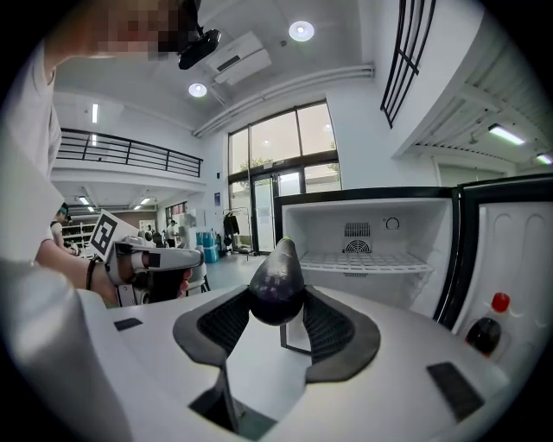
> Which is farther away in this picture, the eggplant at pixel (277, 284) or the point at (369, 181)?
The point at (369, 181) is the farther one.
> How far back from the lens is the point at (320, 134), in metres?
About 2.946 metres from the camera.
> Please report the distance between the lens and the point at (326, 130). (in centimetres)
It's roughly 288.3 centimetres from the lens.
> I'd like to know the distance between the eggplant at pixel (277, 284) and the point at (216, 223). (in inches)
Roughly 176.7 inches.
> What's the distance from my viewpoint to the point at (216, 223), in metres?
The camera is 4.102 metres from the point at (216, 223).
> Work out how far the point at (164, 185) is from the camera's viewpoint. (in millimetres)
Looks like 3197 millimetres.
